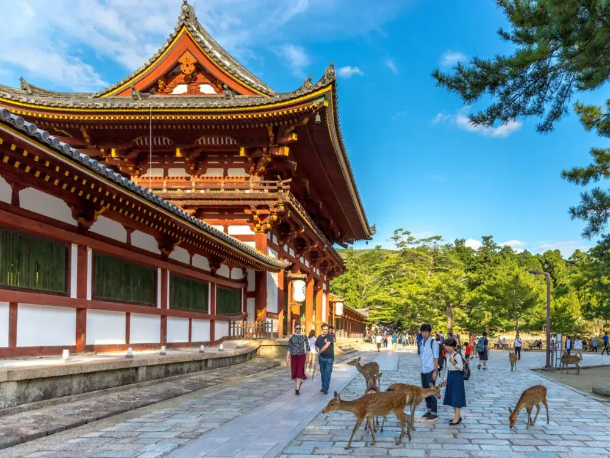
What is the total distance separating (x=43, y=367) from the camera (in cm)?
846

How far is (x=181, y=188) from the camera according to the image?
21.0 metres

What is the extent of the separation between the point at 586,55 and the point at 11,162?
9489 mm

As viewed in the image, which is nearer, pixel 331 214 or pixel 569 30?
pixel 569 30

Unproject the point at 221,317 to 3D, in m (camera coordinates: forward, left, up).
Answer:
(20.28, 3.10, -3.30)

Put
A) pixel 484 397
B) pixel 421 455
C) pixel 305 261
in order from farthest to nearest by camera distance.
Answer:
pixel 305 261
pixel 484 397
pixel 421 455

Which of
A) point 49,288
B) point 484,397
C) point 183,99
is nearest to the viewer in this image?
point 49,288

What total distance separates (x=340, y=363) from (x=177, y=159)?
433 inches

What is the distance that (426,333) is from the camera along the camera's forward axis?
977cm

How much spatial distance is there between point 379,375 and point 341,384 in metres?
3.61

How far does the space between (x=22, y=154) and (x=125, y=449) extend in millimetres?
4685

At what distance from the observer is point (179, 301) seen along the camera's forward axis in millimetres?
16703

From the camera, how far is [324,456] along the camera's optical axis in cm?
687

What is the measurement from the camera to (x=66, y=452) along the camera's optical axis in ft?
22.2

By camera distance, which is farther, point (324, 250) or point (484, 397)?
point (324, 250)

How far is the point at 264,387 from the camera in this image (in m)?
13.6

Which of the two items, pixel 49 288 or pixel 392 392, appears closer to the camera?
pixel 392 392

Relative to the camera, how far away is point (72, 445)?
281 inches

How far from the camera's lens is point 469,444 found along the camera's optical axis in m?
7.65

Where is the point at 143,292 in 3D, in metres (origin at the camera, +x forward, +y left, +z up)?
(14.49, 4.31, -1.70)

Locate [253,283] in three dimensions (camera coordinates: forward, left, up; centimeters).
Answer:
(2333, 221, -231)

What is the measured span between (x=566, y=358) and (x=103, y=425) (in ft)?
67.4

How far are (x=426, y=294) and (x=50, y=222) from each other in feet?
158
